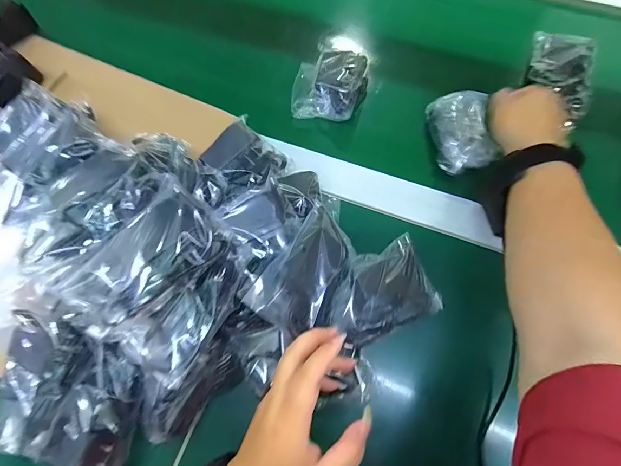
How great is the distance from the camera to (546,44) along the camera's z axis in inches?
18.67

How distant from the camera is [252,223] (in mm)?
333

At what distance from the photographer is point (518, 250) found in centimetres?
28.6

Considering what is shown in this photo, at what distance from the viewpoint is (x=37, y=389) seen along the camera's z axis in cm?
30.0

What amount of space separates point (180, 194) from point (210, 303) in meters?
0.10

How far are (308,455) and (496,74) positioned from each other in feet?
1.97

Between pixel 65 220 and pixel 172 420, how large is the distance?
20.0 centimetres

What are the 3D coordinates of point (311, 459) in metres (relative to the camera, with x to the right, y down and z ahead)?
(0.000, 0.151, 0.224)

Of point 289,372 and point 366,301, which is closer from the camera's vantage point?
point 289,372

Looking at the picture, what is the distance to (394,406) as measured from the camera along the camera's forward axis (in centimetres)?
42.5

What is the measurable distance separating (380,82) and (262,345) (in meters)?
0.48

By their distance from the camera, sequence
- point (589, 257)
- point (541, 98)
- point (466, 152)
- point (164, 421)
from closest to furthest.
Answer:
point (589, 257) < point (164, 421) < point (541, 98) < point (466, 152)

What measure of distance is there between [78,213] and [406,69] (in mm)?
543

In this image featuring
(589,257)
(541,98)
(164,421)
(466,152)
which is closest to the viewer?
(589,257)

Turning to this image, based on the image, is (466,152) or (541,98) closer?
(541,98)

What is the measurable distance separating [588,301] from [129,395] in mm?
380

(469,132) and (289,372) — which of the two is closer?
(289,372)

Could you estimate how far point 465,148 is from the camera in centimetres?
39.6

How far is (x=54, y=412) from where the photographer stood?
0.987ft

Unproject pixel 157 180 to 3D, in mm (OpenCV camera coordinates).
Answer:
(-137, -47, 298)

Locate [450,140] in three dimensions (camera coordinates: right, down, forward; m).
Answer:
(0.170, -0.112, 0.406)

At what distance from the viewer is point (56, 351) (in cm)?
31.3

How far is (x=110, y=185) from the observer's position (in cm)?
28.4
